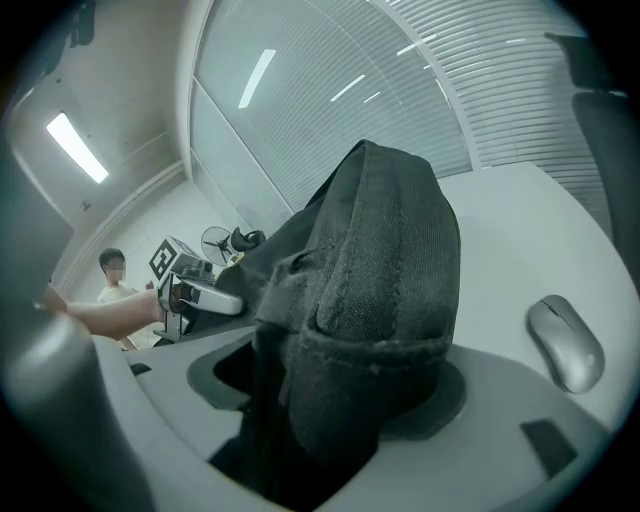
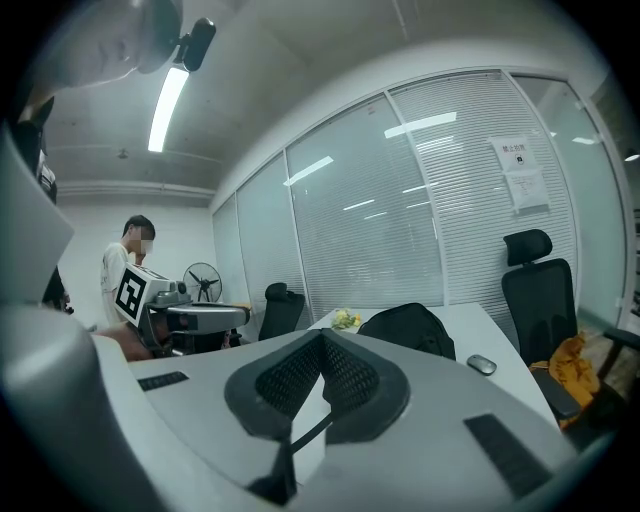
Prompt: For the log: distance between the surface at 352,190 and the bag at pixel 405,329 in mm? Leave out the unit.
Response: 987

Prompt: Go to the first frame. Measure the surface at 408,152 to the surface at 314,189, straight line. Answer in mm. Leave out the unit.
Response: 564

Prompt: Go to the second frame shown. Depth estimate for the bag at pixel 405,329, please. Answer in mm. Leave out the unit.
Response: 431

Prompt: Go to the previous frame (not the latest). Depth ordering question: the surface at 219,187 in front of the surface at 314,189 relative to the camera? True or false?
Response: False.

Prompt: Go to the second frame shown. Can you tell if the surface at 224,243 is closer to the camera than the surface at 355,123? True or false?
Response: False.

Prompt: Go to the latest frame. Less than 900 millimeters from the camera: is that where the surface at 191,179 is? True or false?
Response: False.

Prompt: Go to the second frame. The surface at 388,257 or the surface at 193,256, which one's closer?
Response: surface at 388,257

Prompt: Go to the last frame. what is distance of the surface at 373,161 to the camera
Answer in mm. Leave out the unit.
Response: 972

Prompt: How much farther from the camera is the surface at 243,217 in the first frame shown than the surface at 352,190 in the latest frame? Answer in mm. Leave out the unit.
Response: 820

